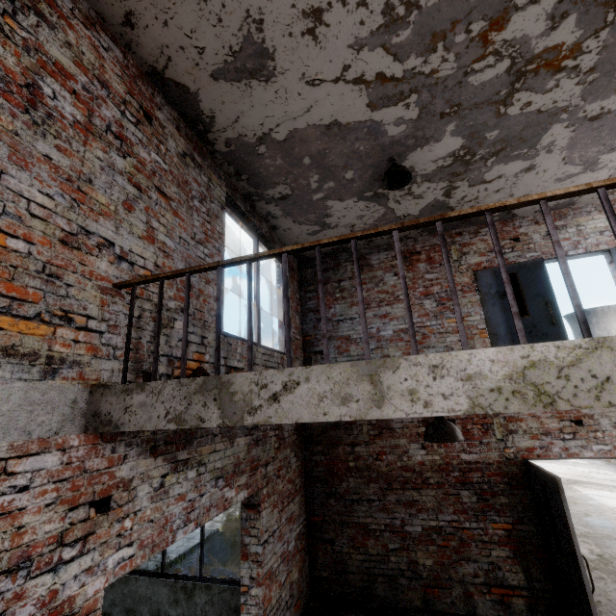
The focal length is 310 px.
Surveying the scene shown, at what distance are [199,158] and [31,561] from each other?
4.09 m

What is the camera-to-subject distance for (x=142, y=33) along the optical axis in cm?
289

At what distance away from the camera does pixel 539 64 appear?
11.2ft

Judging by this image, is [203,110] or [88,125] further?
[203,110]

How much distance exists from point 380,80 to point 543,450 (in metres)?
5.98

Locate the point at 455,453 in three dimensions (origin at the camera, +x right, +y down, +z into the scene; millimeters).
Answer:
(2590, 2556, 5398)

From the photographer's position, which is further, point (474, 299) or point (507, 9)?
point (474, 299)

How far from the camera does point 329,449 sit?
6.03 meters

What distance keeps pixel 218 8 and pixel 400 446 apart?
650cm

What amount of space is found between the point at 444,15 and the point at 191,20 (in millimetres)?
2361

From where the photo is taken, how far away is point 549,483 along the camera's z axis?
168 inches

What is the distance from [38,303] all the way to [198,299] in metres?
1.67

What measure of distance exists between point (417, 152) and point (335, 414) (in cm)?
431

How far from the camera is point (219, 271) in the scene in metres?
2.23

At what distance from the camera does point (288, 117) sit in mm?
3840

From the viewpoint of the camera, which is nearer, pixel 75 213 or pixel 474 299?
pixel 75 213

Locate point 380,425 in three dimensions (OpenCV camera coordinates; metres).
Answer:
(1.39, 2.25, 5.88)

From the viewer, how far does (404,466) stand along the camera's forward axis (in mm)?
5578

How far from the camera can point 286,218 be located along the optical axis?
19.5 feet

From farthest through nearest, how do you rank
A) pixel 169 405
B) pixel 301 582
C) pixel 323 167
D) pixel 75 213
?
pixel 301 582 > pixel 323 167 > pixel 75 213 > pixel 169 405

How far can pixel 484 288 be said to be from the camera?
245 inches

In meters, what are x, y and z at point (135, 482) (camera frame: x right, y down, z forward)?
(-1.36, 1.37, 2.42)

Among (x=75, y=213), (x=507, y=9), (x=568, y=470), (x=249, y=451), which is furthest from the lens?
(x=568, y=470)
